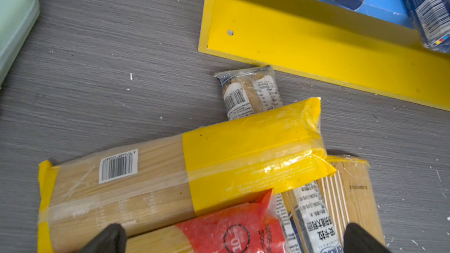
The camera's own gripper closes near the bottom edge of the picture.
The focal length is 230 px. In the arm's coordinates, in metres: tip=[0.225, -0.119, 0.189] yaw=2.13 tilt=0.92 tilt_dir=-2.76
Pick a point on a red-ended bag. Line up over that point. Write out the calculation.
Red-ended bag: pixel (225, 230)
Going straight down, the gripper lands at: (199, 230)
Gap right in the picture: about 0.020 m
Gap up in the picture: about 0.000 m
Picture right, in the arm's axes = (cos(yaw), sin(yaw)) = (cos(2.13), sin(2.13)) = (-0.531, 0.848)
Picture up, in the arm's axes = (-sin(yaw), cos(yaw)) = (-0.848, -0.531)
Move = gap right * picture right + gap up * picture up = 0.020 * (-0.531, 0.848) + 0.000 * (-0.848, -0.531) = (-0.011, 0.017) m
Goal = tip + move = (0.225, -0.119) + (-0.011, 0.017) = (0.214, -0.102) m
Distance to move = sqrt((-0.011)^2 + 0.017^2) = 0.02025 m
Lined up before the move (within 0.02 m)? 0.02025 >= 0.02, so no
